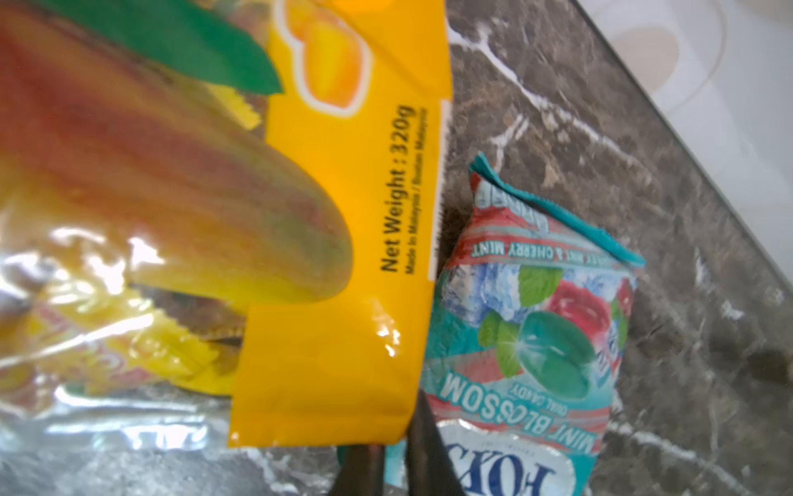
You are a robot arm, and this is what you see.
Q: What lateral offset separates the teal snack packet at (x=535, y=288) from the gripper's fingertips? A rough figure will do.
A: right 63 mm
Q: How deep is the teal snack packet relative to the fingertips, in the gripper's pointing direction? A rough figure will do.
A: 40 mm
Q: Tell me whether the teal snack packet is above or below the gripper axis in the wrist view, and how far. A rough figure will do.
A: up 16 mm
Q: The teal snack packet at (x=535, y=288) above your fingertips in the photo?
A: yes
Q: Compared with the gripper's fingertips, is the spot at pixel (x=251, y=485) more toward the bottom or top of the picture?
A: bottom
